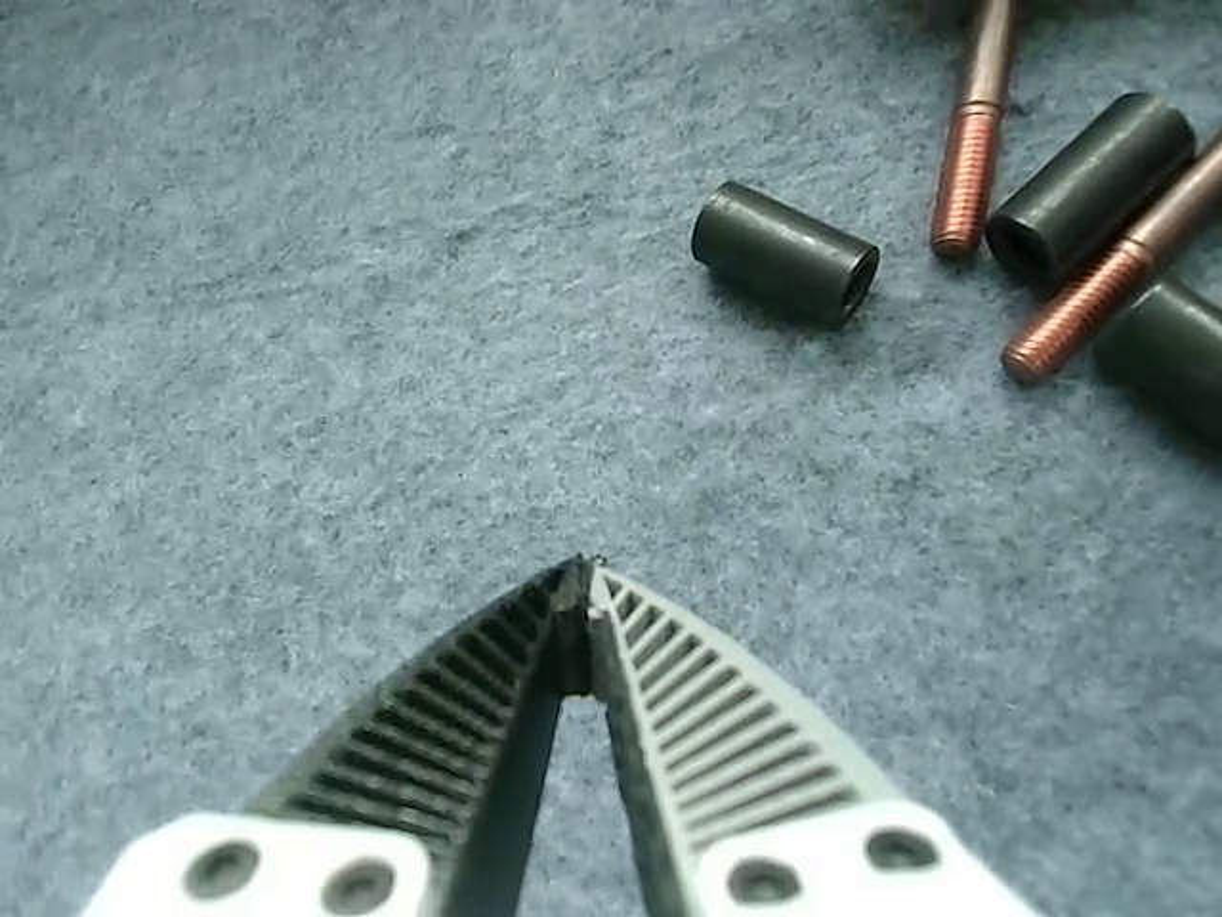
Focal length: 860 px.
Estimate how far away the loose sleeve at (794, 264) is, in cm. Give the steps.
Physical size: about 3.8 cm
Edge pixels: (696, 219), (864, 297)
Apparent size = sqrt((864 - 696)^2 + (297 - 219)^2) = 185 px
Depth = focal length * physical size / apparent size = 860 * 3.8 / 185 = 17.7 cm
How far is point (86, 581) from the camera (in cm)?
20.5
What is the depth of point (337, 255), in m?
0.214
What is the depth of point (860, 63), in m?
0.194
